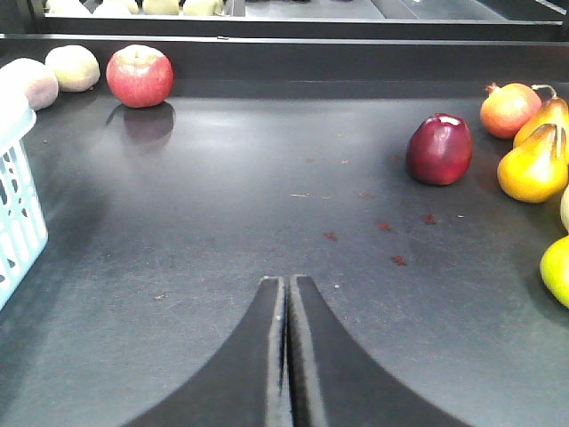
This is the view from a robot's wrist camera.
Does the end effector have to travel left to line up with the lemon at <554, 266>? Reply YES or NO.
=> NO.
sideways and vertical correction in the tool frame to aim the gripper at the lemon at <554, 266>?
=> Right: 9.8 inches, then down: 5.2 inches.
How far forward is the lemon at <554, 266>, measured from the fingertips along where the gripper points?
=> 9.9 inches.
